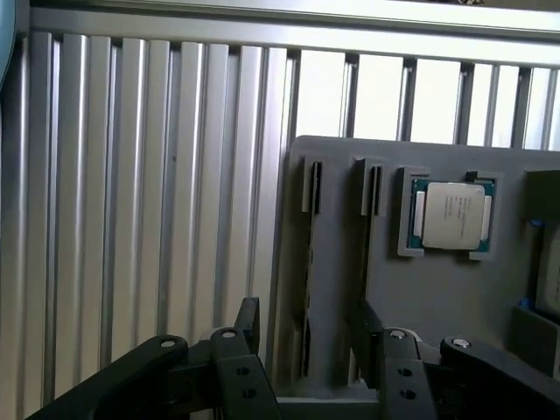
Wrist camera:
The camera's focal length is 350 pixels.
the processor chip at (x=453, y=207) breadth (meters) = 0.039
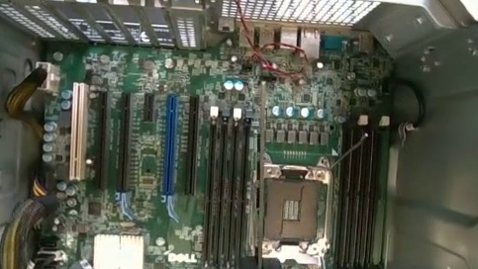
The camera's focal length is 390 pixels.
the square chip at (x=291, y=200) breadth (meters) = 0.049
